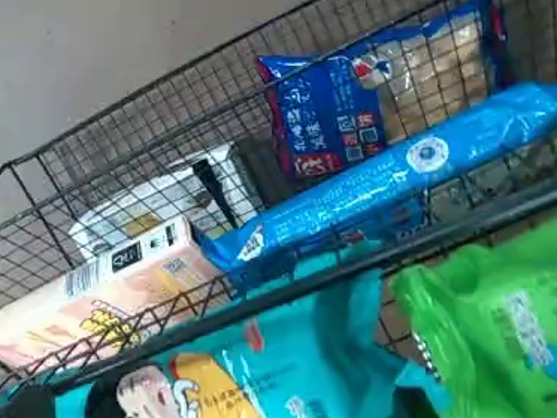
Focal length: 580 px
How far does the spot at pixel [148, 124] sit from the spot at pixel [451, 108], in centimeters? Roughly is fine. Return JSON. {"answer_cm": 26}
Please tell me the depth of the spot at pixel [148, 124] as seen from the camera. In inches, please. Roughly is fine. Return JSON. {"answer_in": 20}
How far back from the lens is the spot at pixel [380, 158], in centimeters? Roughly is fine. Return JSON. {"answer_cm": 33}
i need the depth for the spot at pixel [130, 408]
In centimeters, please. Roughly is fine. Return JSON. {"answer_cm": 15}
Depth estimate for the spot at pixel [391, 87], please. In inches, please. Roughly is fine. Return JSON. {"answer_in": 17}
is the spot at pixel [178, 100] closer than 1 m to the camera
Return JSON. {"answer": true}
